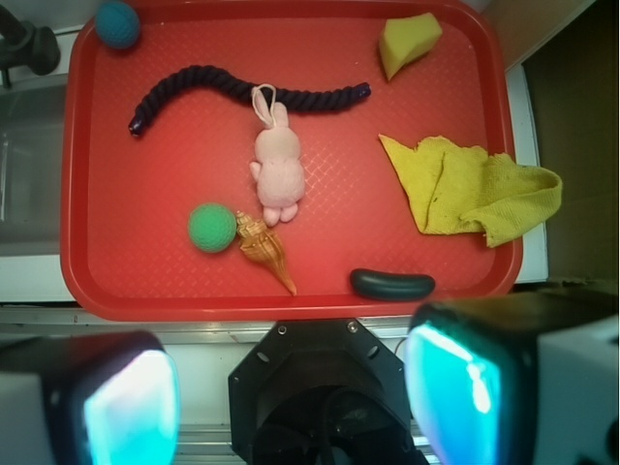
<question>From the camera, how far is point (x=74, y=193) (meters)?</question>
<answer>Roughly 0.265 meters from the viewpoint.</answer>
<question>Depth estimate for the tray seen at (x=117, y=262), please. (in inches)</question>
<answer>It's roughly 10.8 inches from the lens.</answer>
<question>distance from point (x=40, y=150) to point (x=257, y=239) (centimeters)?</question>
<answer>About 23.1 centimeters apart.</answer>
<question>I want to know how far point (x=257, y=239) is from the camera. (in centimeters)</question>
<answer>Close to 25.4 centimeters.</answer>
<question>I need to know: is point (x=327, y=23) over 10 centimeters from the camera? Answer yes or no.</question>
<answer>yes</answer>
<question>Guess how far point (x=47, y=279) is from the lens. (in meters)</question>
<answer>Depth: 0.278 meters.</answer>
